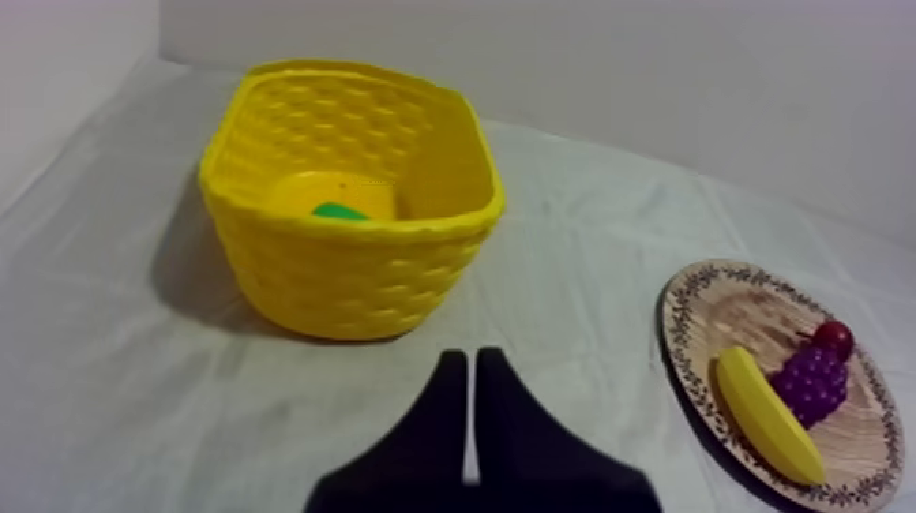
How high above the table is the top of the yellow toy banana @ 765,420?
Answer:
45 mm
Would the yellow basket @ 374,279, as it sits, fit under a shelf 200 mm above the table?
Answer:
yes
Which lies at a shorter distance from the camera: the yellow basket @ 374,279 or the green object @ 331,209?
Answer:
the yellow basket
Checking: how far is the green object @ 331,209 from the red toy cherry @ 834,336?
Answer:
501 mm
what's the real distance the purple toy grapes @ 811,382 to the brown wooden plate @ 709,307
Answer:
139 mm
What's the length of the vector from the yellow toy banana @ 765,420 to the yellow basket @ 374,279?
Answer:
306 mm
